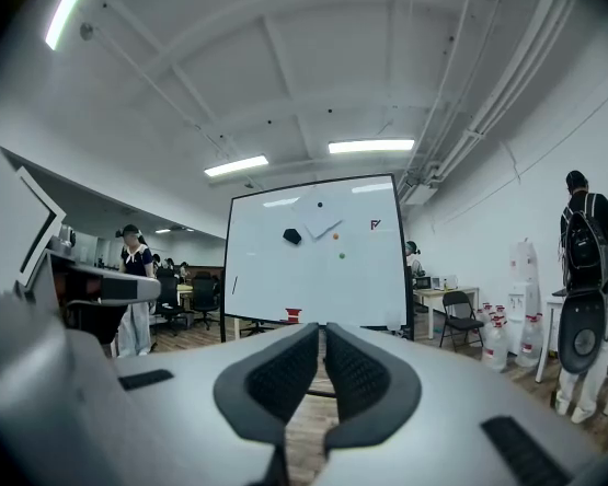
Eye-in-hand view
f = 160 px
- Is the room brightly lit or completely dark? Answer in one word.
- Bright
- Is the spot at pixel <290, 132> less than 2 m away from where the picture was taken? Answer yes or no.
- No
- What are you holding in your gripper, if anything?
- I'm not holding anything in my gripper.
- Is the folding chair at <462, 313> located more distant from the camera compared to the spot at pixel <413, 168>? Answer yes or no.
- No
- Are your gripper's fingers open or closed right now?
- My gripper's fingers are nearly closed, with only a narrow gap between them.
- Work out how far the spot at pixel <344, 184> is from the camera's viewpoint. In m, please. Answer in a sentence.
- It's about 1.01 m away.
